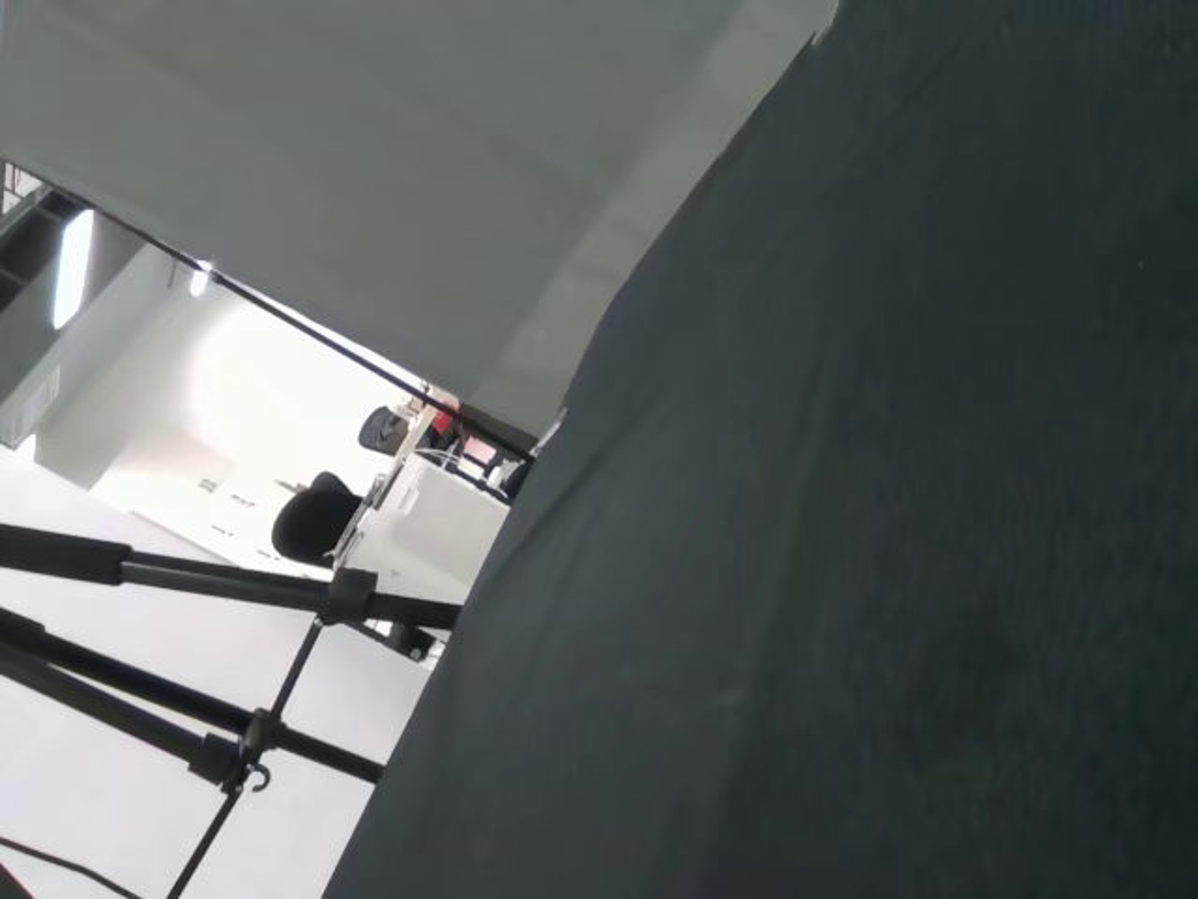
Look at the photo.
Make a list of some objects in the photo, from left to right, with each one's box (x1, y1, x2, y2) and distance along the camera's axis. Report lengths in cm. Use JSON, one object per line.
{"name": "black tripod", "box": [0, 524, 459, 899], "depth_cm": 80.0}
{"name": "ceiling light", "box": [52, 210, 94, 330], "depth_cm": 671.1}
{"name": "white desk", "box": [337, 450, 507, 605], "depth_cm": 257.1}

